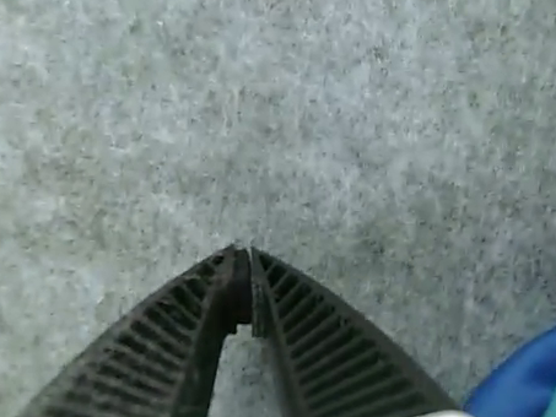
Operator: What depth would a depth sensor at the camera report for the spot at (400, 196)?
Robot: around 0.14 m
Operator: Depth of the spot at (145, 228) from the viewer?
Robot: around 0.14 m
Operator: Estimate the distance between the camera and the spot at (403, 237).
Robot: around 0.14 m
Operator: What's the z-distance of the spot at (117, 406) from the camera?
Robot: around 0.09 m
